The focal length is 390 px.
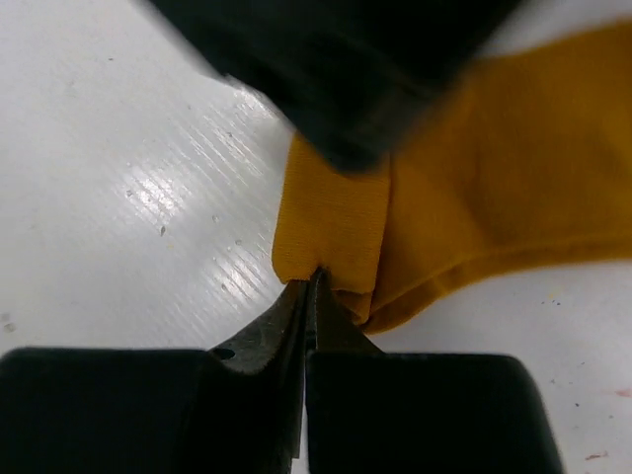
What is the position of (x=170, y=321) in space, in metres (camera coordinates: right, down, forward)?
(-0.064, 0.036, 0.161)

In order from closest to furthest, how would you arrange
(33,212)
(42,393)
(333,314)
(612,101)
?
(42,393), (333,314), (612,101), (33,212)

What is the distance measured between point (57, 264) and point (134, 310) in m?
0.039

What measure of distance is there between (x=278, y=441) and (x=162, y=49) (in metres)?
0.152

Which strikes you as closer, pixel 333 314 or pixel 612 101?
pixel 333 314

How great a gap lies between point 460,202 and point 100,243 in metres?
0.149

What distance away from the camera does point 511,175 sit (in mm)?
149

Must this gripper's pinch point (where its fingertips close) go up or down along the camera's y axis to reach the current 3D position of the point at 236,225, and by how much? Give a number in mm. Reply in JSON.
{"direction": "up", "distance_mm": 22}

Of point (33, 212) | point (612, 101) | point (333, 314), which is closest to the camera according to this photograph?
point (333, 314)

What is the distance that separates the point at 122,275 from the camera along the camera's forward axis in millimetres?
163

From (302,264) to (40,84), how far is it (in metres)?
0.134

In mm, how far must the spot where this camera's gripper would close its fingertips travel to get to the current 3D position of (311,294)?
30

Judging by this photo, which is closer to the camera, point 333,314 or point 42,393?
point 42,393

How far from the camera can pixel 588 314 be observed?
0.494ft

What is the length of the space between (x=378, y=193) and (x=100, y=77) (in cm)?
12.3

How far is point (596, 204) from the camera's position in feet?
0.478

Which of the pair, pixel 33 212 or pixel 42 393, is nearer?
pixel 42 393

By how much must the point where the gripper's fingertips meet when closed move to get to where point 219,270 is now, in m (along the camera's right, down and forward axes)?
(-0.037, -0.004, 0.010)

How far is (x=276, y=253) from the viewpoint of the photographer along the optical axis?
0.461 ft

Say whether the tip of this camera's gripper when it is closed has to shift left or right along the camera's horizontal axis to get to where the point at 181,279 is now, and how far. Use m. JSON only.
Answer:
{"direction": "left", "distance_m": 0.054}

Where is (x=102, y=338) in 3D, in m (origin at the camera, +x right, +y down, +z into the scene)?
(-0.094, 0.044, 0.163)

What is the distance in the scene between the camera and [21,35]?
0.161 m

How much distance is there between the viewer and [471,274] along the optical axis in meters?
0.150

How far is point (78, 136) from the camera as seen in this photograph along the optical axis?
0.159 meters

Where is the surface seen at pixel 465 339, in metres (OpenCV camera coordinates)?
(0.056, 0.041, 0.153)

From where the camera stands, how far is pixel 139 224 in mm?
161

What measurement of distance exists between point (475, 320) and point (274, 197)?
9.3 cm
